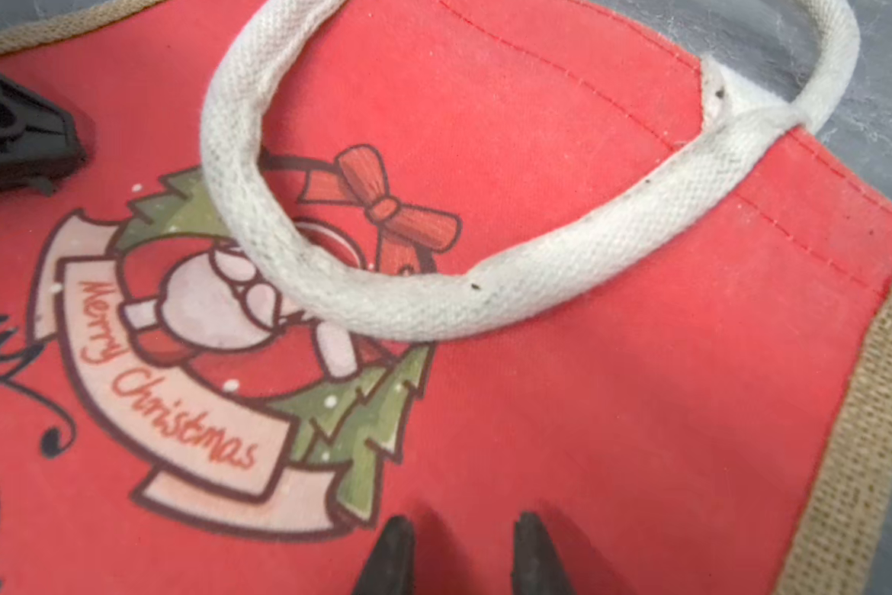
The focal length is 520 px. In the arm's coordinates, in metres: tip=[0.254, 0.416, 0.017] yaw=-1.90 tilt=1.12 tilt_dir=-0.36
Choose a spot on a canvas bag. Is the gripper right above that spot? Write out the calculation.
Canvas bag: pixel (84, 419)
Where the gripper would land: (458, 553)
Gap right in the image ≈ -0.077 m
Gap up in the image ≈ 0.021 m
Image right, in the arm's axes = (cos(yaw), sin(yaw)) = (cos(-1.90), sin(-1.90)) = (-0.323, -0.946)
Image up, in the arm's axes = (-sin(yaw), cos(yaw)) = (0.946, -0.323)
Move = gap right · image right + gap up · image up = -0.077 · (-0.323, -0.946) + 0.021 · (0.946, -0.323) = (0.045, 0.066) m
Target = tip + move = (0.254, 0.416) + (0.045, 0.066) = (0.299, 0.482) m
Length of the move = √(0.045² + 0.066²) = 0.080 m
Lined up (within 0.02 m)? 0.080 ≥ 0.02, so no
